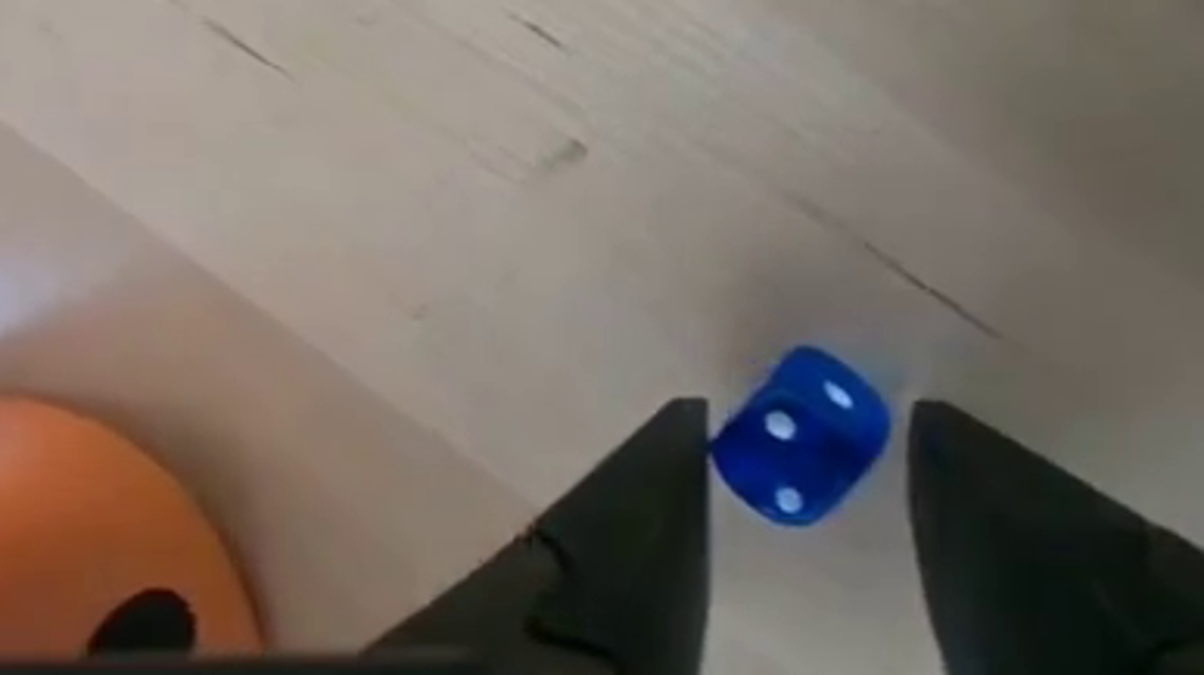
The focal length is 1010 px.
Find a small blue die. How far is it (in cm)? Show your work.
Pixel: (804, 437)
Endpoints: (749, 501), (857, 376)
Span in the image = sqrt((857 - 749)^2 + (501 - 376)^2) = 165 px
True span ≈ 1.7 cm
Depth = focal length * true span / span in the image = 1010 * 1.7 / 165 = 10.4 cm
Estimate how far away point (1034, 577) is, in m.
0.074
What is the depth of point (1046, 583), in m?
0.072
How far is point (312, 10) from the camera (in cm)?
11.6
